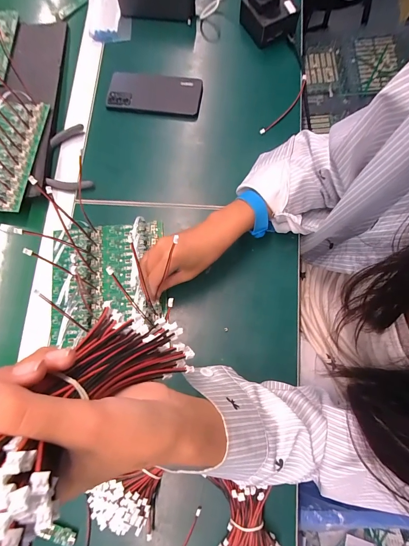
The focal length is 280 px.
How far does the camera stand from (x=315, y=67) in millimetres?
967

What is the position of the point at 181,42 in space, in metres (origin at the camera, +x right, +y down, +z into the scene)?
(-0.041, -0.399, 0.581)

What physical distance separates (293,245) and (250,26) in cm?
39.4

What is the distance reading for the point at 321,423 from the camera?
241mm

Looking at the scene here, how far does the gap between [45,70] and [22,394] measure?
0.605m

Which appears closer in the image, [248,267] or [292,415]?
[292,415]

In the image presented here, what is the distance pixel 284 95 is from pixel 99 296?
446 mm

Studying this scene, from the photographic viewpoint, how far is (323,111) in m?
0.909

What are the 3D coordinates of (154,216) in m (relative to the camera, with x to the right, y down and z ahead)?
(-0.077, -0.080, 0.452)

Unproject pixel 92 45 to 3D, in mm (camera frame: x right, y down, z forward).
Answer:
(-200, -391, 573)

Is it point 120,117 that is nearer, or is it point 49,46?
point 120,117

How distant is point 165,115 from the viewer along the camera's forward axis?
508 millimetres

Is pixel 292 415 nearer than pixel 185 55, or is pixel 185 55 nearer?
pixel 292 415

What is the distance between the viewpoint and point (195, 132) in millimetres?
505

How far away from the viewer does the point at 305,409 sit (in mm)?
253

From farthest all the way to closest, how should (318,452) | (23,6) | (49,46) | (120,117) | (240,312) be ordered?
1. (23,6)
2. (49,46)
3. (120,117)
4. (240,312)
5. (318,452)

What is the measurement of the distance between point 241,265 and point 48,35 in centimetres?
54.3

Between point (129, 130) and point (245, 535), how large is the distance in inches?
23.19

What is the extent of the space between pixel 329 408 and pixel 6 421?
27.1cm

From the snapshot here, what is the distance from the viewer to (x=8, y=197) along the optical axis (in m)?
0.439

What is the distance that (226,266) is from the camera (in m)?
0.420

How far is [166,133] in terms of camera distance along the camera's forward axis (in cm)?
50.0

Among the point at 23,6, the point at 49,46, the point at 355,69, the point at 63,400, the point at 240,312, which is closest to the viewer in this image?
the point at 63,400
